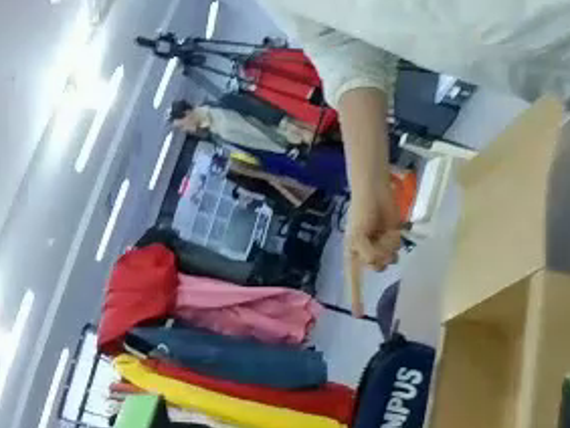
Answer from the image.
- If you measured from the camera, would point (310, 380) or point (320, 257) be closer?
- point (310, 380)
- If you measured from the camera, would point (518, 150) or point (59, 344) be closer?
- point (518, 150)
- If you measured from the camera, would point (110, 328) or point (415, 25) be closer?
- point (415, 25)
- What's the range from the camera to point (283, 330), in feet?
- 8 feet
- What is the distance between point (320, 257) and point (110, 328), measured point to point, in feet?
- 13 feet
